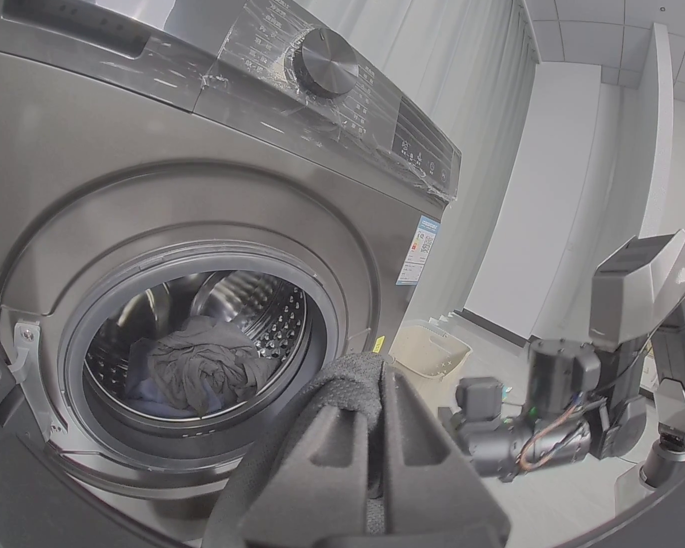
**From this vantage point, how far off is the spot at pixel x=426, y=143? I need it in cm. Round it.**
Around 30 cm.

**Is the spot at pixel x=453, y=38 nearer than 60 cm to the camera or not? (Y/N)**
N.

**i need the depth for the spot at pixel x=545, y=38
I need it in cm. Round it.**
Its depth is about 136 cm.

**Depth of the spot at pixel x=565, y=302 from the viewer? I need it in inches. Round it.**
The depth is 76 in.

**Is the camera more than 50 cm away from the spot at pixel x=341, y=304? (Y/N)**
N.

